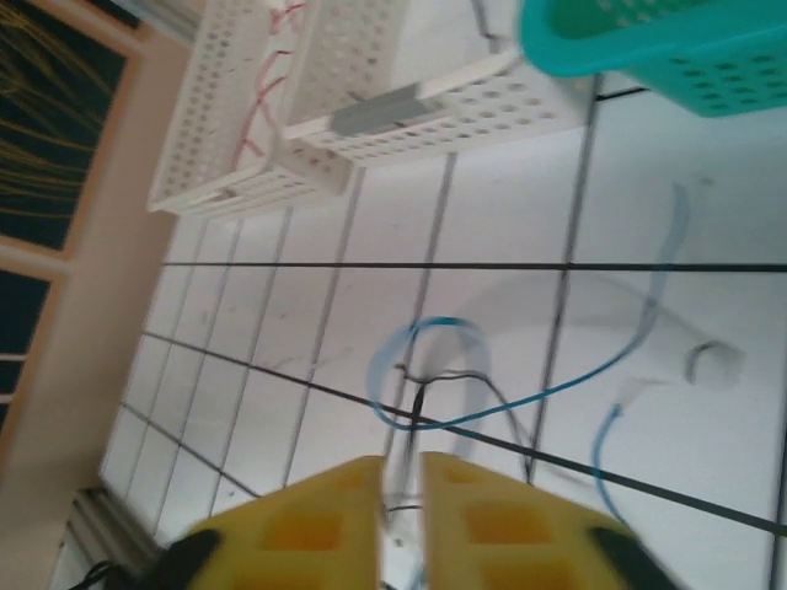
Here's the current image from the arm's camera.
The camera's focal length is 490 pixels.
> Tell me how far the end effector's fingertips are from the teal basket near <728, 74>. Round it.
19 cm in a straight line.
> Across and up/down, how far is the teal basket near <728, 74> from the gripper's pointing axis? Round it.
Move 12 cm right and 7 cm up.
